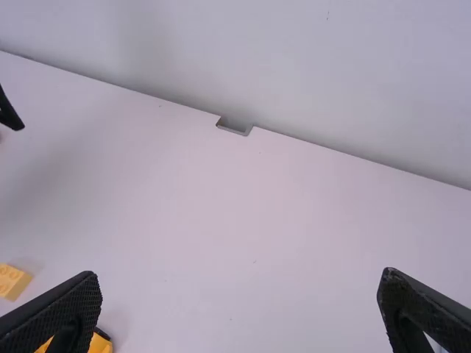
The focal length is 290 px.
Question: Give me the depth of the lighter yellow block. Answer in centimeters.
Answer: 34 cm

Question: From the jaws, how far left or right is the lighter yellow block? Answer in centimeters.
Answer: left by 26 cm

